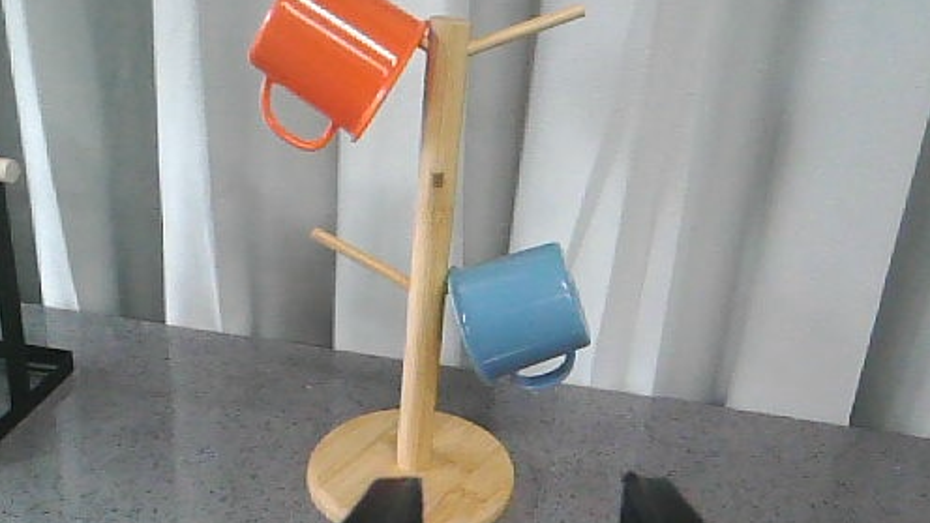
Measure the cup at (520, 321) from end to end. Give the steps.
True span ≈ 7.0 cm
Endpoints: (463, 338), (580, 305)
Span in pixels = √((580 − 463)² + (338 − 305)²) = 122 px
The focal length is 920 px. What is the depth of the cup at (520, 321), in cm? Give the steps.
Distance from the camera = focal length × true span ÷ span in pixels = 920 × 7.0 ÷ 122 = 52.8 cm
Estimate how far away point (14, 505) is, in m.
0.539
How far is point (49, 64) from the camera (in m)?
0.661
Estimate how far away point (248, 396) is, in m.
0.669
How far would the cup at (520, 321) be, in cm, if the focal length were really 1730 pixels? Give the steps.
Distance from the camera = focal length × true span ÷ span in pixels = 1730 × 7.0 ÷ 122 = 99.3 cm
